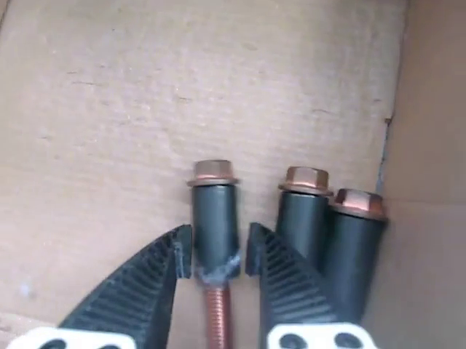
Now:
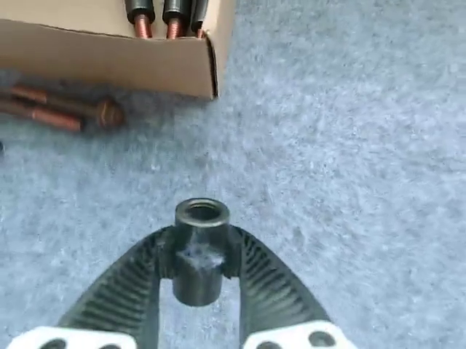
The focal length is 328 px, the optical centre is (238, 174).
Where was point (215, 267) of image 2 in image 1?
moved
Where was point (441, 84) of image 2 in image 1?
out of view
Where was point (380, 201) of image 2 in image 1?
out of view
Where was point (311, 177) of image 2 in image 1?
out of view
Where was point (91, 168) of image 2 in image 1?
out of view
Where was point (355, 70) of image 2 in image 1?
out of view
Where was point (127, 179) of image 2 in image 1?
out of view
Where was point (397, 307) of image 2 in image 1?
out of view
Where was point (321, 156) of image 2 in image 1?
out of view
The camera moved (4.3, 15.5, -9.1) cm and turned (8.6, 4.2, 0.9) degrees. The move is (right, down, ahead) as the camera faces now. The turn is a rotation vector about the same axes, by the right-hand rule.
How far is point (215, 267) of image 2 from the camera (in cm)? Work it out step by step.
Same point in image 1: it moved, so can't triangulate
Estimated depth ≈ 11.0 cm
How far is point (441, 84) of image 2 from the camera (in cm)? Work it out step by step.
Same point in image 1: out of view, so can't triangulate
Estimated depth ≈ 20.4 cm
